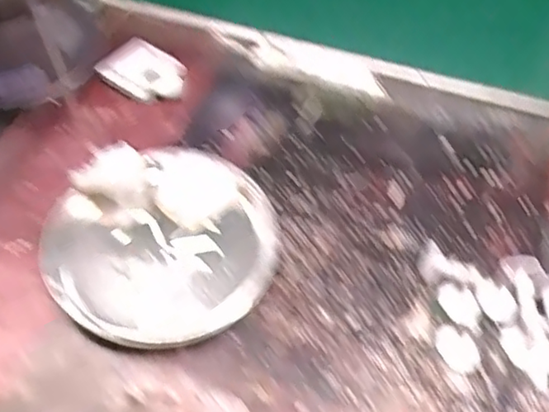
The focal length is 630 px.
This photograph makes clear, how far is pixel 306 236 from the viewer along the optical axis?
38.5cm

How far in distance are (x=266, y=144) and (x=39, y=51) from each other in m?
0.16

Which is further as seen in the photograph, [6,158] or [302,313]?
[6,158]

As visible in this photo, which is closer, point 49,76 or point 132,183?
point 132,183

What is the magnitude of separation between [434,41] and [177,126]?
0.61 m

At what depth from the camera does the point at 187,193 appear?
40.3cm

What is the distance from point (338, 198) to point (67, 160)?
0.19m

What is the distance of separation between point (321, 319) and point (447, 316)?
0.07m

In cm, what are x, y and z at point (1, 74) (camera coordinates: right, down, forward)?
(-18.4, -8.9, 43.6)

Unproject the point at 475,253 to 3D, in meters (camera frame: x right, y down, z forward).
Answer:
(0.123, 0.029, 0.378)

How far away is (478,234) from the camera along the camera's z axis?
386 millimetres

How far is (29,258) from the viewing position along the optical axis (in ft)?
1.25

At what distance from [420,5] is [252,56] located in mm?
507

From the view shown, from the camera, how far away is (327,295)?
360 mm

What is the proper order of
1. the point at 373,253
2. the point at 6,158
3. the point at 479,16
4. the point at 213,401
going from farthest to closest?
the point at 479,16, the point at 6,158, the point at 373,253, the point at 213,401

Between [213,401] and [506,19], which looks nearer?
[213,401]

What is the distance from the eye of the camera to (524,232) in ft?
1.26

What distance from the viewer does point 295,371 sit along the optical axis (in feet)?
1.10

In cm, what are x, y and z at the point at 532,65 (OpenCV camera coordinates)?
(40.6, -22.0, 95.7)

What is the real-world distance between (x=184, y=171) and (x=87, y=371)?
0.450ft

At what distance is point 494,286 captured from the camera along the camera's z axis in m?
0.35

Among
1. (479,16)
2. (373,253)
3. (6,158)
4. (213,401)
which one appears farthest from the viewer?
(479,16)

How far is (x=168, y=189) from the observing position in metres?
0.41
